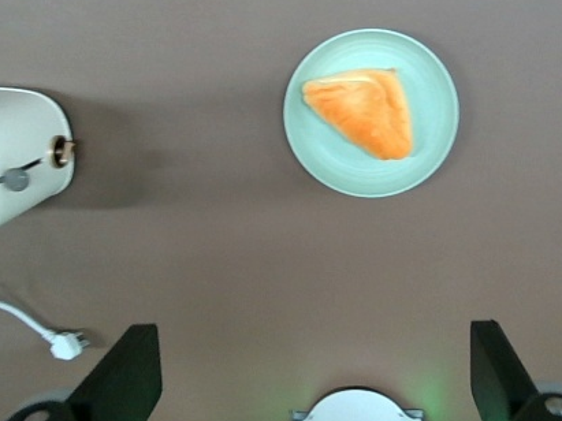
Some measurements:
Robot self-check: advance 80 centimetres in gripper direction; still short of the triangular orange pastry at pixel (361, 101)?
no
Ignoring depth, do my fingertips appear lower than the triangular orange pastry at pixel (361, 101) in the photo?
yes
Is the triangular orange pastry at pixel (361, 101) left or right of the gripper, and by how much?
right by 1.6 centimetres
